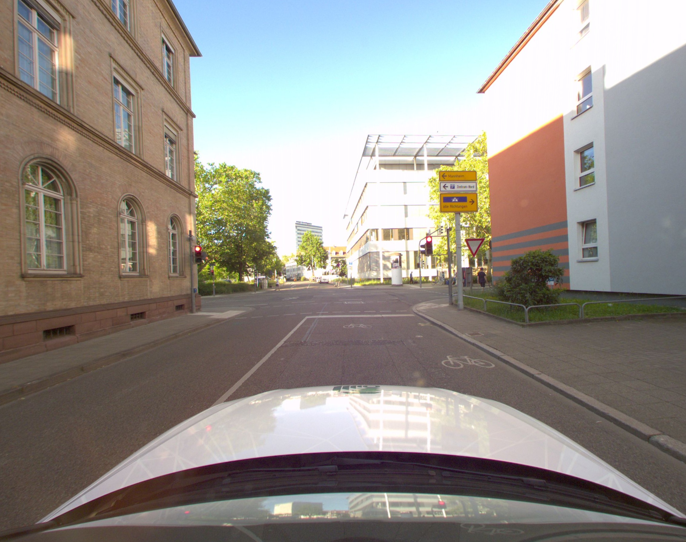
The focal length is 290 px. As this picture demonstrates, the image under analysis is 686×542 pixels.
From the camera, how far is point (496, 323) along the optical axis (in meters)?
8.00

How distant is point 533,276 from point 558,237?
4895 millimetres

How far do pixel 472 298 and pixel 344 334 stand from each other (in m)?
7.96

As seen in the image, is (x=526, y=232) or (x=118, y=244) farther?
(x=526, y=232)

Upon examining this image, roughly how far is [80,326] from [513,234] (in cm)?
1775

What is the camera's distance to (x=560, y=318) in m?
7.45

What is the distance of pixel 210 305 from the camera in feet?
64.4

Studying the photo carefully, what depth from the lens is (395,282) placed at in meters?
36.0

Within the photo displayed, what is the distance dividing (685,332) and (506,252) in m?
10.4

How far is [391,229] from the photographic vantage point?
51990 millimetres

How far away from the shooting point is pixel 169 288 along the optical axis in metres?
12.7

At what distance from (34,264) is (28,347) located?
202 centimetres

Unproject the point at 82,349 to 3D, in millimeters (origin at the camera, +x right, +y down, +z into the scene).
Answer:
(-6191, 1854, 7116)

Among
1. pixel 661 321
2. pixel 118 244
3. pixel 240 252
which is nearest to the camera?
pixel 661 321

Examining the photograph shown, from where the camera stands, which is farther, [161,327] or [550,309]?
[161,327]

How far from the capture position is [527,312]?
8.43 m

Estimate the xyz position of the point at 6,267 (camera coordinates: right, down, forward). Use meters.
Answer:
(-6.98, -0.07, 6.29)

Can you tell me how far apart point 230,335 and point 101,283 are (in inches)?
164

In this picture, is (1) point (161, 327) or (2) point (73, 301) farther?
(1) point (161, 327)

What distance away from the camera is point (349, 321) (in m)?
9.96

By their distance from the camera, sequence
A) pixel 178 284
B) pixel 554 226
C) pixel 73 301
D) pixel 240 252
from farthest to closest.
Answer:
pixel 240 252 → pixel 178 284 → pixel 554 226 → pixel 73 301

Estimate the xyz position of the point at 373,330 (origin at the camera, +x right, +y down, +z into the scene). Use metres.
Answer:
(0.90, 1.69, 8.33)

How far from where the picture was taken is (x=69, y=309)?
7689mm
